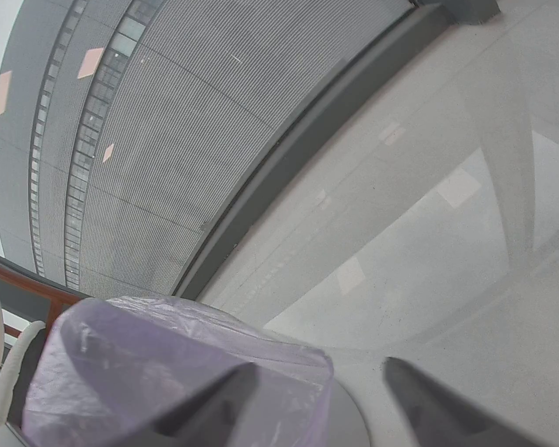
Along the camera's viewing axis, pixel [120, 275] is 0.780 m out.
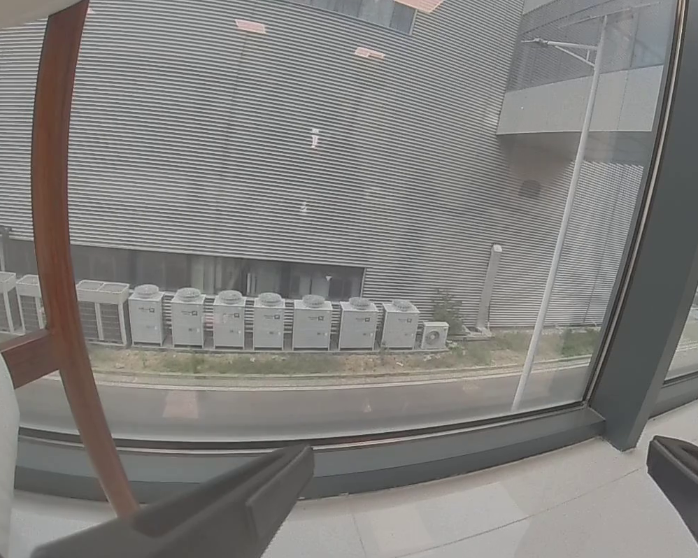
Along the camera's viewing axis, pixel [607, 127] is 0.569 m out.
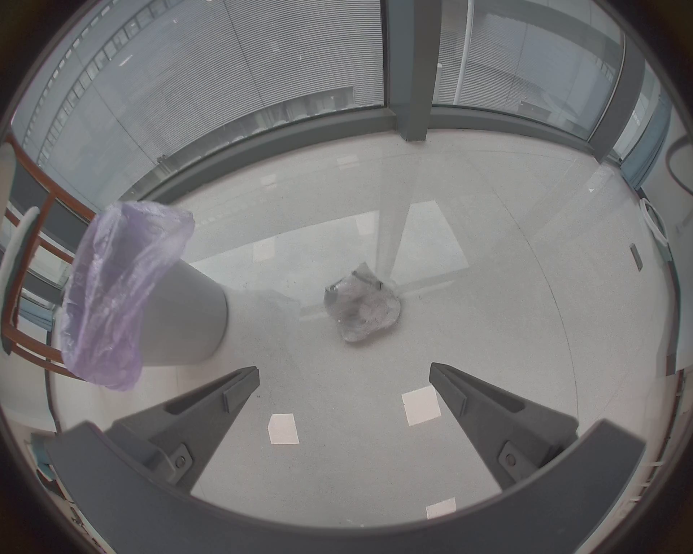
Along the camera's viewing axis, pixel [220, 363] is 0.284 m out.
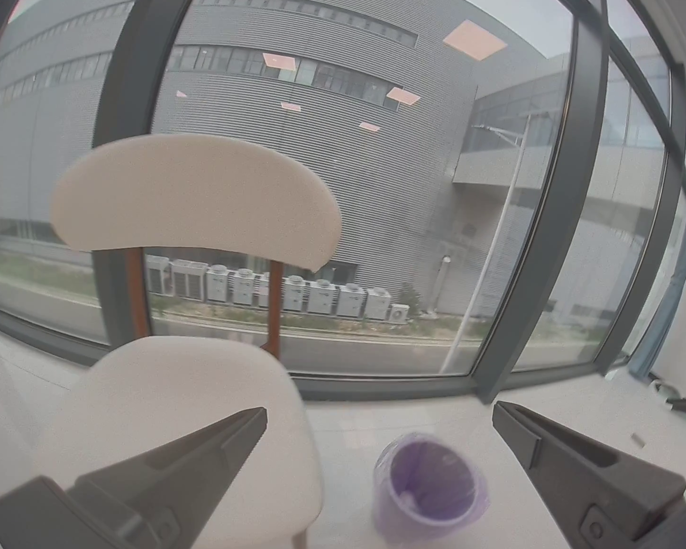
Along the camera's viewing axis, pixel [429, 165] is 0.740 m out.
